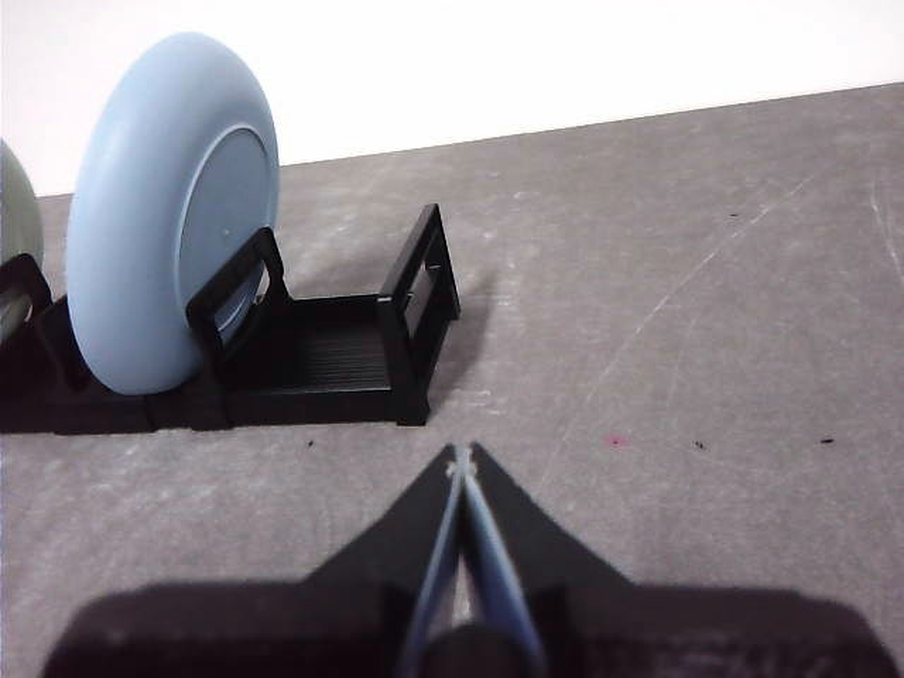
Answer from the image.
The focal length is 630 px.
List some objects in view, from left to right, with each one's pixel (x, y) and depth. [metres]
- light blue plate: [180, 167]; 0.292 m
- black dish rack: [365, 356]; 0.395 m

